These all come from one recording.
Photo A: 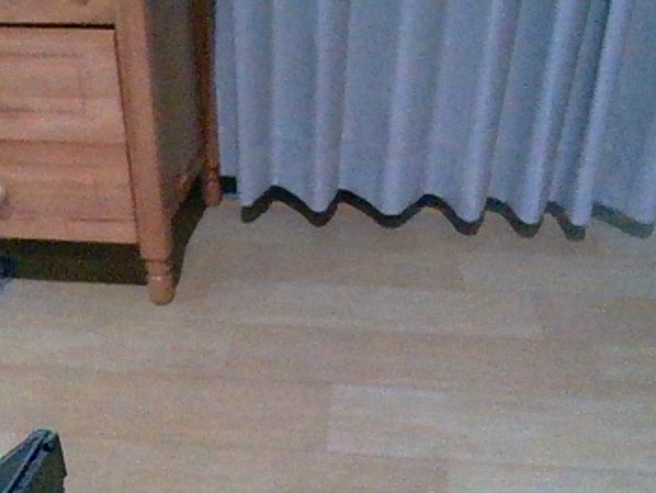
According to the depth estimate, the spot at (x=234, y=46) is 1184 mm from the camera.
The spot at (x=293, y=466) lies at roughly 836 mm from the camera.
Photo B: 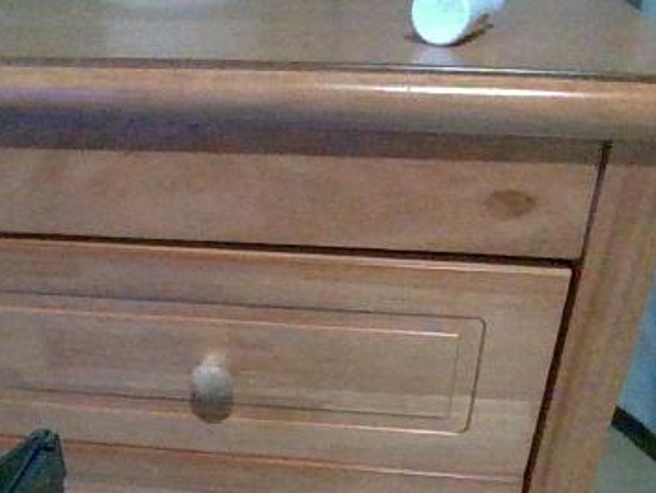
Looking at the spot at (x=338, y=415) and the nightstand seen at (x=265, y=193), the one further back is the spot at (x=338, y=415).
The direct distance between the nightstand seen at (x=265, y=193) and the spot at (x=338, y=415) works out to 147 mm.
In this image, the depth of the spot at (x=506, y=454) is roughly 441 mm.
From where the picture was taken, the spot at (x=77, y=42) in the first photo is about 896 mm away.
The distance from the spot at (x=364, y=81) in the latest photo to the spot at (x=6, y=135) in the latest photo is 176 mm.
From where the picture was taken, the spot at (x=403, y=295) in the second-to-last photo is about 1161 mm away.
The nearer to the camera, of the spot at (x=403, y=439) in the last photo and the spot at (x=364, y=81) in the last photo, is the spot at (x=364, y=81) in the last photo.
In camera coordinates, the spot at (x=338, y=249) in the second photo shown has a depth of 388 mm.
